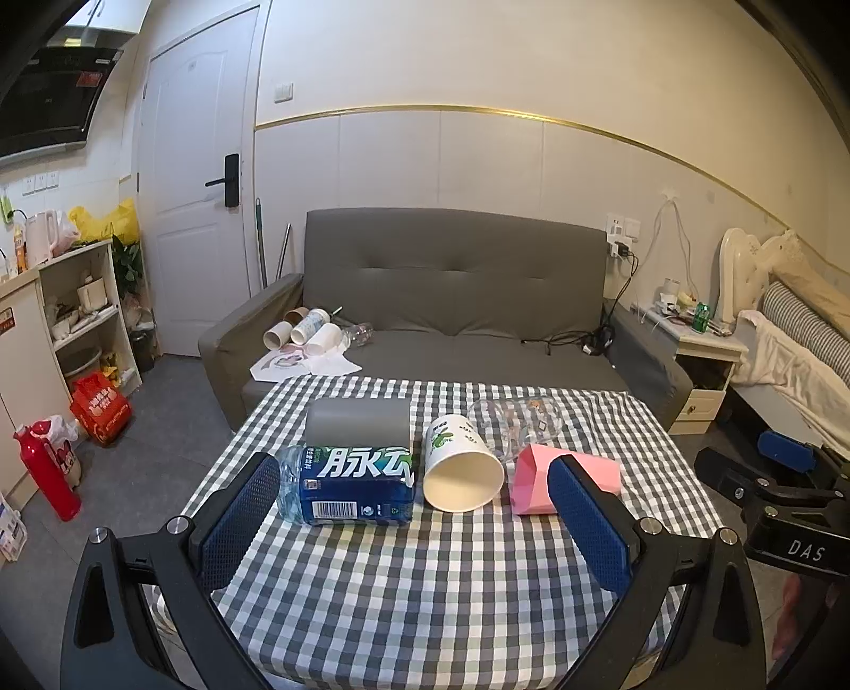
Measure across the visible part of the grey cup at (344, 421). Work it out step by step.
True size ≈ 9.9 cm
Opposite edges: (305, 421), (409, 423)
Apparent size = √((409 - 305)² + (423 - 421)²) = 104 px
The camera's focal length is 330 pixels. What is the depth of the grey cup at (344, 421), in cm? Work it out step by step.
Depth = focal length × true size / apparent size = 330 × 9.9 / 104 = 31.4 cm
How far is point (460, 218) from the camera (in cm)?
106.8
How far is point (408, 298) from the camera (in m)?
1.154
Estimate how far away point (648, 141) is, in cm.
85.0
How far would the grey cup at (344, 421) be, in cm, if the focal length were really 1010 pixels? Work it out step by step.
Depth = focal length × true size / apparent size = 1010 × 9.9 / 104 = 96.1 cm
